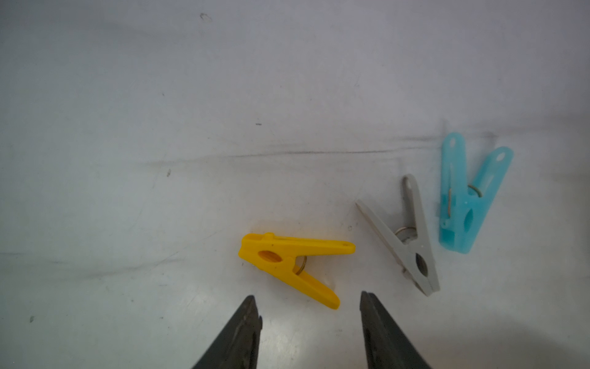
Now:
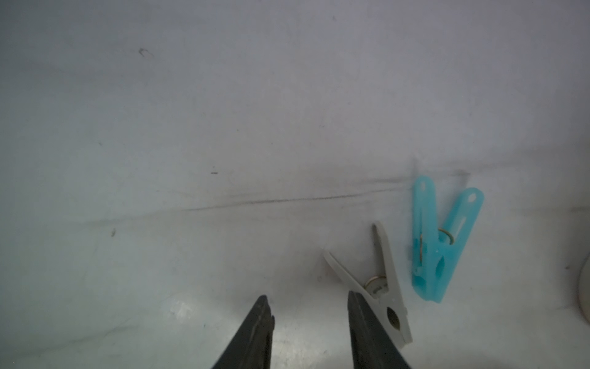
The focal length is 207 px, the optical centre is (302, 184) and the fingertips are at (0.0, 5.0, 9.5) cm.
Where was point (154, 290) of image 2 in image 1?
[200, 227]
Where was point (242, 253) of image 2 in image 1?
[280, 199]
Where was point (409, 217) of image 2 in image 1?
[437, 174]
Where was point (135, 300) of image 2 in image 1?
[183, 235]
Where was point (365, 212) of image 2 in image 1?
[395, 168]
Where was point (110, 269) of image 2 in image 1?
[163, 206]
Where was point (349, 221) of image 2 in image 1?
[380, 175]
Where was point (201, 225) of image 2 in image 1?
[244, 171]
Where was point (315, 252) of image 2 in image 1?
[347, 203]
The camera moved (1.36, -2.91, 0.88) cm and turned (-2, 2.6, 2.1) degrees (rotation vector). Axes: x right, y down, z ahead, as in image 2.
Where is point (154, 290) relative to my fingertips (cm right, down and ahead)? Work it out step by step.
Same point in image 1: (200, 227)
Lens distortion: small
Without the rotation = (200, 227) rotated by (2, -2.6, -2.1) degrees = (190, 224)
Shift in y = 224 - 290 = -66 px
Pixels from centre = 224 - 184 = 40 px
Depth = (focal length · move down - pixels from centre · move ahead) / shift = (207 · (-2.91) - 40 · 0.88) / (-66) = (-602.37 - 35.2) / (-66) = -637.57 / (-66) = 9.7 cm
Right of the camera ≈ -6.9 cm
Down from the camera ≈ 4.6 cm
From the fingertips = (right, down, depth) - fingertips = (-6.9, 4.6, 9.7) - (0.0, 5.0, 9.5) = (-6.9, -0.4, 0.2) cm
Between the fingers? no
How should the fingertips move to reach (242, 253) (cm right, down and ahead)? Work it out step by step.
Same point in image 1: (280, 199)
Lens distortion: small
Without the rotation = (280, 199) rotated by (2, -2.6, -2.1) degrees = (271, 193)
Shift in y = 193 - 253 = -60 px
Pixels from centre = 193 - 184 = 9 px
Depth = (focal length · move down - pixels from centre · move ahead) / shift = (207 · (-2.91) - 9 · 0.88) / (-60) = (-602.37 - 7.92) / (-60) = -610.29 / (-60) = 10.2 cm
Right of the camera ≈ -3.0 cm
Down from the camera ≈ 3.2 cm
From the fingertips = (right, down, depth) - fingertips = (-3.0, 3.2, 10.2) - (0.0, 5.0, 9.5) = (-3.0, -1.8, 0.7) cm
Between the fingers? maybe
